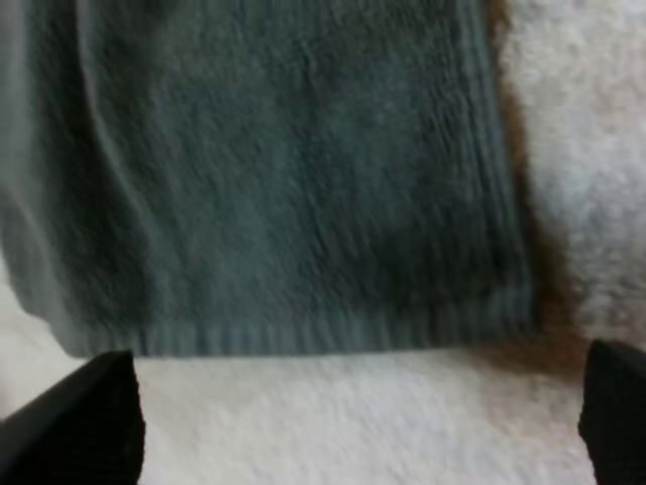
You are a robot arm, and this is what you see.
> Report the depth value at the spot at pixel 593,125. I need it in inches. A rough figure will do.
5 inches
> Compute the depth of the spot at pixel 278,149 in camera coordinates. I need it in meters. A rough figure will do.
0.19 meters
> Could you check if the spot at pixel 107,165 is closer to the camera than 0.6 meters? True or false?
true
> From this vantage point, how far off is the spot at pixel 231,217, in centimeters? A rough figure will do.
21 centimeters
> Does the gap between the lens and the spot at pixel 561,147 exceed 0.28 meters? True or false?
false
